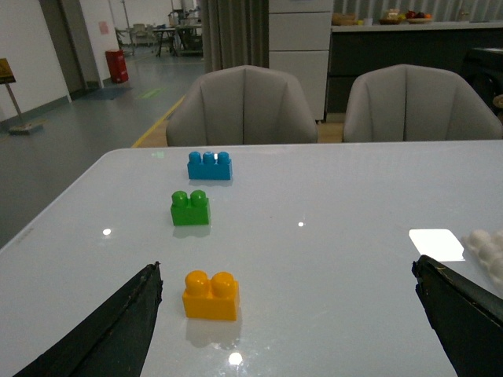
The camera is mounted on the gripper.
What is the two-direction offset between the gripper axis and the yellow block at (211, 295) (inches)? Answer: left 2.2 in / down 8.6 in
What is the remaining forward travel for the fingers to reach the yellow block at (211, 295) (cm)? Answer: about 18.2 cm
